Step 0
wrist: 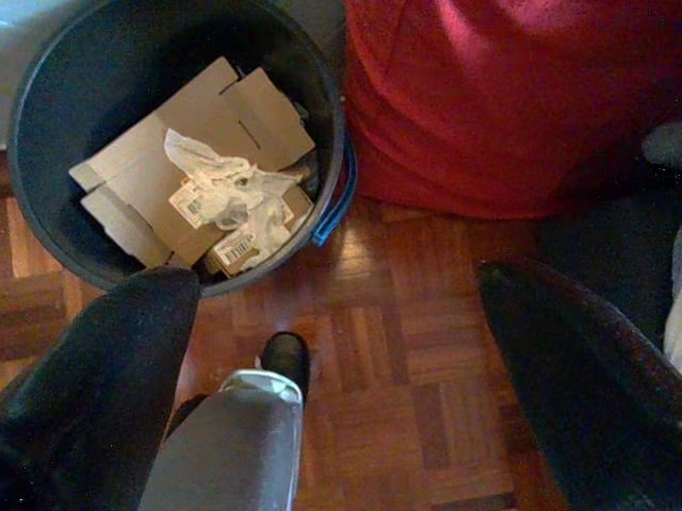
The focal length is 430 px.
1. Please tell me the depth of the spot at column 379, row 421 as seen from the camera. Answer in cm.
62.8
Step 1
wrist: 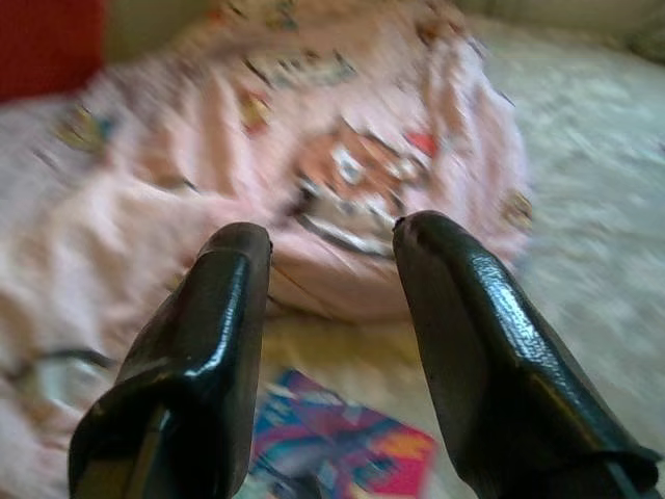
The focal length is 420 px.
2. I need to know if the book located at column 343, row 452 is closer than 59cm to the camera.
Yes
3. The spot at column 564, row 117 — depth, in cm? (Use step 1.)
80.9
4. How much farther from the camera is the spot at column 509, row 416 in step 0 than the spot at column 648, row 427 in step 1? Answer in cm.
25.3
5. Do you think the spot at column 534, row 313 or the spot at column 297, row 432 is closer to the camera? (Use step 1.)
spot at column 534, row 313
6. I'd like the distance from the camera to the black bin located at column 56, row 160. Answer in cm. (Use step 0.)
42.4
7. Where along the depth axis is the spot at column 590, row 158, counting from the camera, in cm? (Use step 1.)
71.0
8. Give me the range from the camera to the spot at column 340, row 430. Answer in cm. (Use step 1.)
34.8
